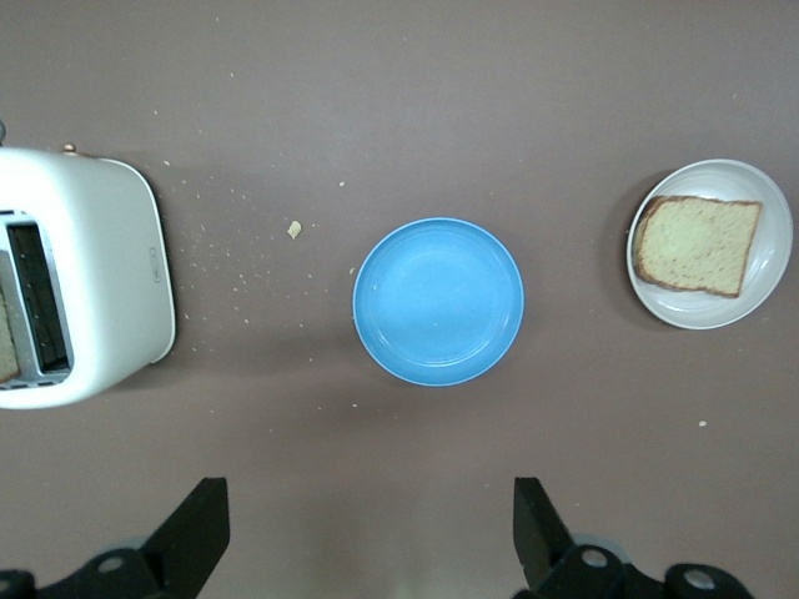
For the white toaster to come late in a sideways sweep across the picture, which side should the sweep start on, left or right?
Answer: right
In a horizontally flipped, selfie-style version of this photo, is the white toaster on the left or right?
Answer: right
